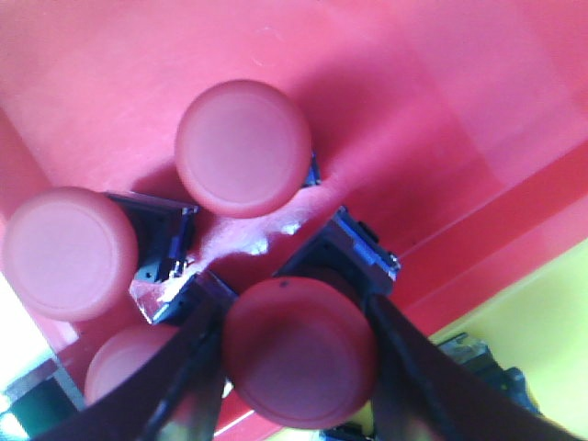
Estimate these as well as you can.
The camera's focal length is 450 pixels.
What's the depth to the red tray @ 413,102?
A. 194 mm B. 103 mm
A. 194 mm
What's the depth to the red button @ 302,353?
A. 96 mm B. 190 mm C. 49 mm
A. 96 mm
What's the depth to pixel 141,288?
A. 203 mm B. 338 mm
A. 203 mm
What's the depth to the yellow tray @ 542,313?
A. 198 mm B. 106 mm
A. 198 mm
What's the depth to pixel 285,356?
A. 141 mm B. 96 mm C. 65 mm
B. 96 mm
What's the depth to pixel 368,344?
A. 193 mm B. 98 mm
B. 98 mm
